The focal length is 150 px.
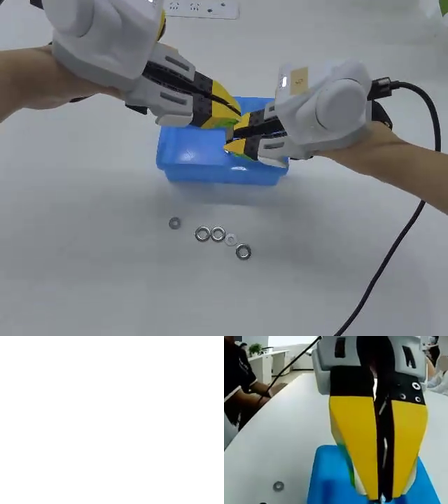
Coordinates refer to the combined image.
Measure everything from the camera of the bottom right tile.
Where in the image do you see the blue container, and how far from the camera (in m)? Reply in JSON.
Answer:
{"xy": [330, 495], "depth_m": 0.162}

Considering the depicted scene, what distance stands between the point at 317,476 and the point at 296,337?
16.283 ft

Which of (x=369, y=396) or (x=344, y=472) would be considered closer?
(x=369, y=396)

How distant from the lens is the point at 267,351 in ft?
12.74

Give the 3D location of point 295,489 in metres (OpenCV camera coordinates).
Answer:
(-0.055, 0.084, 0.175)

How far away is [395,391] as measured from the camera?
0.270 feet

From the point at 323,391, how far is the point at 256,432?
0.827 feet

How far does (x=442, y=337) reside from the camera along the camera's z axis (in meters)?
3.29

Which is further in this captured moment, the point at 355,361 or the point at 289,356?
the point at 289,356

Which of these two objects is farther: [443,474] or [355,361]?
[443,474]

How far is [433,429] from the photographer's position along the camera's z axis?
1.088ft

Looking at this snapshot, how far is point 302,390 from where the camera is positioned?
0.52 m

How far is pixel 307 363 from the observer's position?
14.726 feet

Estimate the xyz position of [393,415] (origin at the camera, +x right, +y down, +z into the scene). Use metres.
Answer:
(0.030, -0.003, 0.076)

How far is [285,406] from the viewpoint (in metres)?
0.40

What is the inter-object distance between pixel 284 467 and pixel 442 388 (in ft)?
7.27

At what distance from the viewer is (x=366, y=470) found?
0.225 ft
